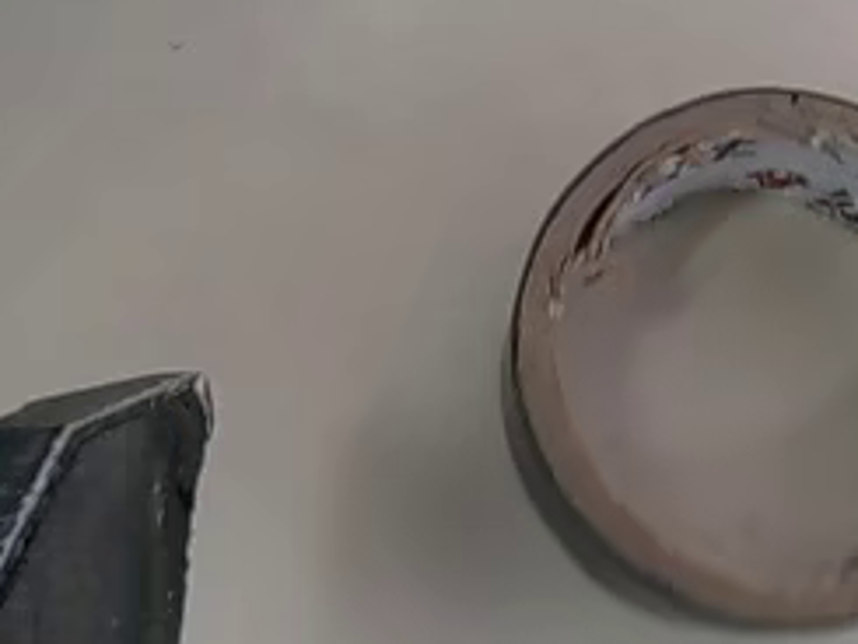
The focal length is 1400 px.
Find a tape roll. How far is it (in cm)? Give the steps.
Position in the image: (814, 152)
Edge pixels: (782, 92), (782, 628)
Span in pixels = 628 - 92 = 536 px
Real span ≈ 5.2 cm
Distance from the camera = focal length * real span / span in pixels = 1400 * 5.2 / 536 = 13.6 cm
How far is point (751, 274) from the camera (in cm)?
14.7
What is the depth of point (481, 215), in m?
0.147
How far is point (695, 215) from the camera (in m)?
0.148
